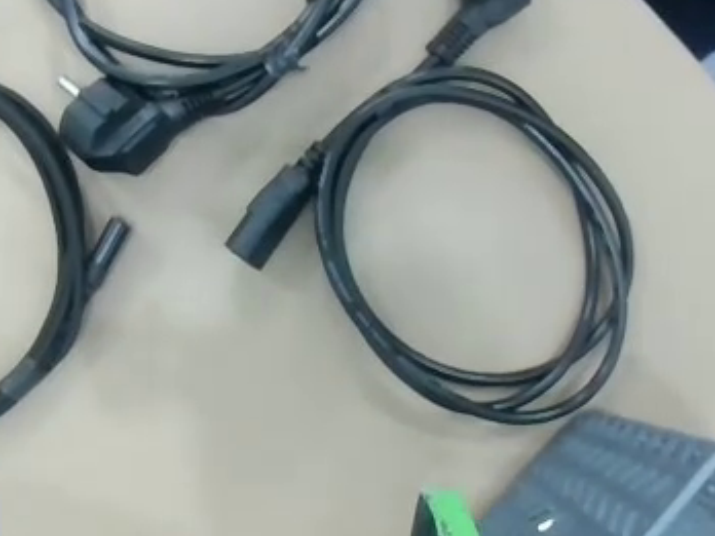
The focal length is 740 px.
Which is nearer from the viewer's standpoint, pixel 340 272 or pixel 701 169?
pixel 340 272

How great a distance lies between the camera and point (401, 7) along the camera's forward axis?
0.34 meters

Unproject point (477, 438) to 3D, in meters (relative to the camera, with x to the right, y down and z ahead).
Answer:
(0.057, 0.080, 0.346)

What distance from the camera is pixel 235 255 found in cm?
33.1

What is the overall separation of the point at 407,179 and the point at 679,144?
0.14m

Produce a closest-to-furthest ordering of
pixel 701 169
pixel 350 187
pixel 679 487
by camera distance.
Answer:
pixel 679 487 < pixel 350 187 < pixel 701 169

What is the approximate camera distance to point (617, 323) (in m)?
0.34

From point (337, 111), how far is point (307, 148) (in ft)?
0.07

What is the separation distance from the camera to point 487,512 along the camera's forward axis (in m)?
0.34

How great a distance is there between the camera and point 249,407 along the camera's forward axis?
331 mm

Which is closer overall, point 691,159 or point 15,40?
point 15,40

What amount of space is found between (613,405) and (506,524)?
3.29 inches

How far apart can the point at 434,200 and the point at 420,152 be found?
0.075 ft

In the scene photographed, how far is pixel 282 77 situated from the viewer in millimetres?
335

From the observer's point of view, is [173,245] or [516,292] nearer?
[173,245]

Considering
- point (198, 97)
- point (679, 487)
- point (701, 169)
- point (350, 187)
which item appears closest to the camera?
point (679, 487)

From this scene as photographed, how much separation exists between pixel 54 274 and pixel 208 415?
0.10 m

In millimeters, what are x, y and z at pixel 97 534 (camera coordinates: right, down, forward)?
(-121, 124, 320)

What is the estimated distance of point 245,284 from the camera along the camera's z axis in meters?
0.33

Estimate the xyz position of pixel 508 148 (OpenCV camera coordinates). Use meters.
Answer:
(0.072, -0.057, 0.349)

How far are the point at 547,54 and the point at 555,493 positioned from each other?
0.680 ft

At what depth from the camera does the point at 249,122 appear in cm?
33.3

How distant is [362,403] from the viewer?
338mm
